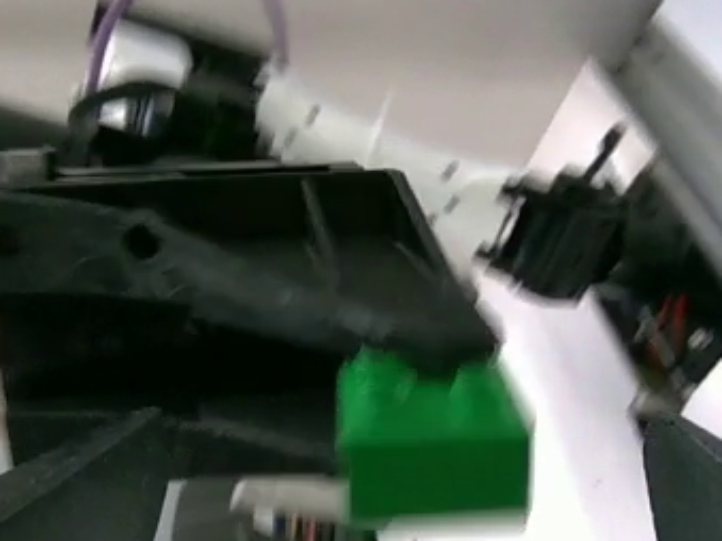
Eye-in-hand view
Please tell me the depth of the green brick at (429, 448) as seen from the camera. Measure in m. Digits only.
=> 0.136
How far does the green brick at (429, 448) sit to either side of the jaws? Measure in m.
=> 0.005 right
